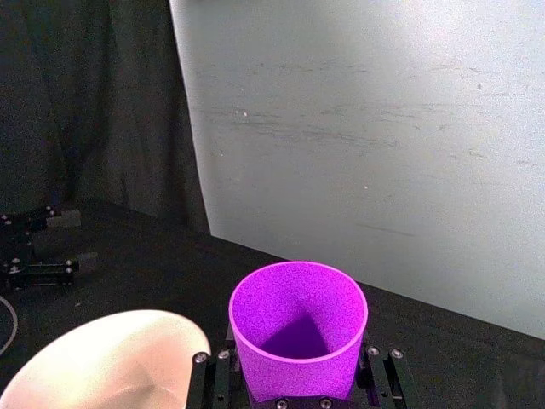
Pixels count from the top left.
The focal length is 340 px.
the point at (490,66) camera range (inches): 21.4
sensor-to-point at (41,72) distance (inches): 28.8
the point at (278,68) distance to camera (inches): 29.8
measured distance the point at (41,72) to the point at (275,392) (inches): 34.4
nearer item, the point at (275,392) vs the point at (361,234): point at (275,392)
direct distance the point at (490,66)–the point at (361,234) (inches): 15.8
depth to the point at (332,258) (inches): 32.8
